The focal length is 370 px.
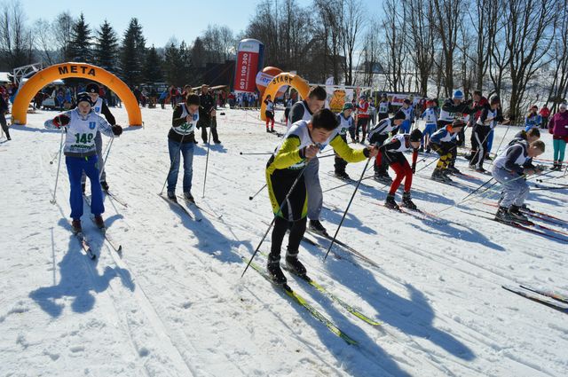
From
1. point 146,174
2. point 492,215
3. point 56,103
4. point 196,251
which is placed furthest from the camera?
point 56,103

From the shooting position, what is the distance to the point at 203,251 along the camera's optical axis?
4449 millimetres

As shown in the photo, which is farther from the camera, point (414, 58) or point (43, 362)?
point (414, 58)

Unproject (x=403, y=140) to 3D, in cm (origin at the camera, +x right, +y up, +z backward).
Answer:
(191, 77, -593)

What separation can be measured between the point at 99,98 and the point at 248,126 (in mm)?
12678

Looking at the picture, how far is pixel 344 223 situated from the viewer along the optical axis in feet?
18.9

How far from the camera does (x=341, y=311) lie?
333cm

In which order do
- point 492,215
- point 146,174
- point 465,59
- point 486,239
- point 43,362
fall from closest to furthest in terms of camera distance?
point 43,362, point 486,239, point 492,215, point 146,174, point 465,59

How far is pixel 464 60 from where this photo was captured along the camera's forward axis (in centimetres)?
2911

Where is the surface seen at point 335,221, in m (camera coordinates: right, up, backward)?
(0.82, -0.52, -5.85)

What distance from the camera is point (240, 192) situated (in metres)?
7.18

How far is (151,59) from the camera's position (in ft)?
148

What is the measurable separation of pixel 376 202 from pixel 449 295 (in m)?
3.41

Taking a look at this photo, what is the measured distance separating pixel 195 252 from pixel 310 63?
46311 millimetres

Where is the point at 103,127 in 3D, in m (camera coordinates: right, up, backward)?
(-2.41, 0.82, -4.96)

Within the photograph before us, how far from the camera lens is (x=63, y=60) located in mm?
60438

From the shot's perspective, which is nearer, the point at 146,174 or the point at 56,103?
the point at 146,174

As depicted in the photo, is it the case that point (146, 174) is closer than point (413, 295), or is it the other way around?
point (413, 295)

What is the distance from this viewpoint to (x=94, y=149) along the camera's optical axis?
188 inches

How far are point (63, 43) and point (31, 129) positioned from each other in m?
56.8

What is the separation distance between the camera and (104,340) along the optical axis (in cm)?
274

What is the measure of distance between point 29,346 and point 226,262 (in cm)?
196

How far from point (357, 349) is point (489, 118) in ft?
31.2
